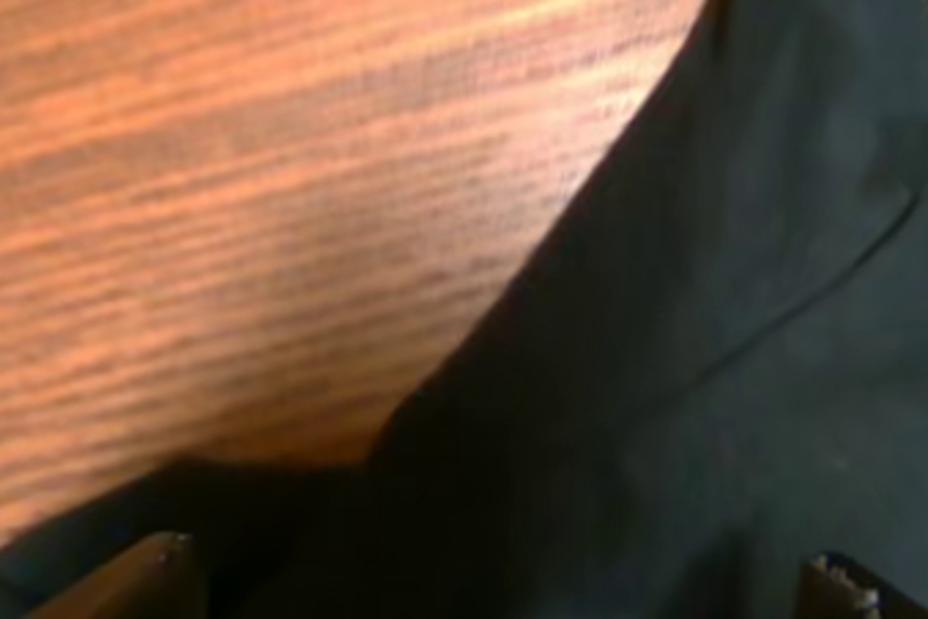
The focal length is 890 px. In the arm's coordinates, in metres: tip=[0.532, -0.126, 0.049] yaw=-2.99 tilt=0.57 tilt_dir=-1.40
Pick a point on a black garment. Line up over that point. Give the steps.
Black garment: at (926, 354)
Going straight down, the gripper lands at: (504, 509)
Error right in the picture ~ 0.071 m
Error up in the picture ~ 0.026 m
Picture right, in the arm's axes = (cos(yaw), sin(yaw)) = (cos(-2.99), sin(-2.99)) = (-0.989, -0.151)
Picture up, in the arm's axes = (-sin(yaw), cos(yaw)) = (0.151, -0.989)
Move = error right * picture right + error up * picture up = 0.071 * (-0.989, -0.151) + 0.026 * (0.151, -0.989) = (-0.066, -0.036) m
Target = tip + move = (0.532, -0.126) + (-0.066, -0.036) = (0.466, -0.162) m
Length of the move = sqrt((-0.066)**2 + (-0.036)**2) = 0.075 m
Lined up before the move (within 0.02 m)? 0.075 >= 0.02, so no
